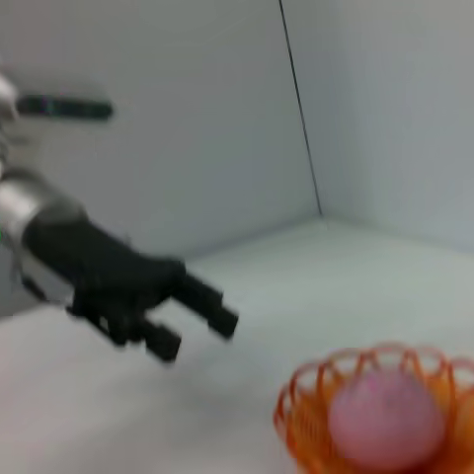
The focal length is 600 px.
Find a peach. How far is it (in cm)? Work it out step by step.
Location: (386, 418)
Opposite edges: (339, 452), (428, 392)
Size in the image = √((428 - 339)² + (452 - 392)²) = 107 px
Physical size ≈ 6.2 cm
Distance = focal length × physical size / size in the image = 600 × 6.2 / 107 = 34.8 cm
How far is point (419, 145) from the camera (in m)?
0.717
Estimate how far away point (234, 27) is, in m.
0.878
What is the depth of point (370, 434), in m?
0.334
